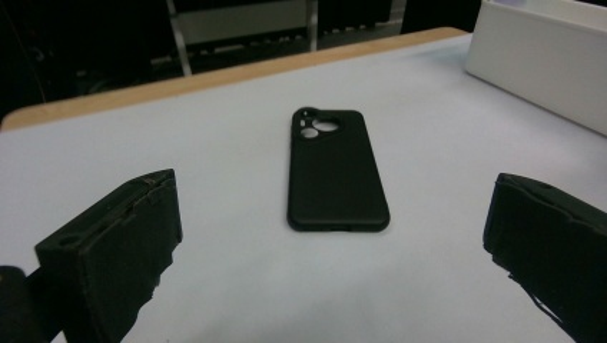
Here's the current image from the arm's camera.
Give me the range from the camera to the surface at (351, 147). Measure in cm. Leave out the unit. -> 29.7
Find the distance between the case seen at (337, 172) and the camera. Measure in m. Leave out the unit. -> 0.270
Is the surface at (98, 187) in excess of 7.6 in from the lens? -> Yes.
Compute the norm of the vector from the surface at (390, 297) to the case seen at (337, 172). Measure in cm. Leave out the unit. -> 11.2
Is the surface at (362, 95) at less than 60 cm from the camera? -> Yes.
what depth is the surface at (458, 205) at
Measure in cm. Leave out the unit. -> 25.5
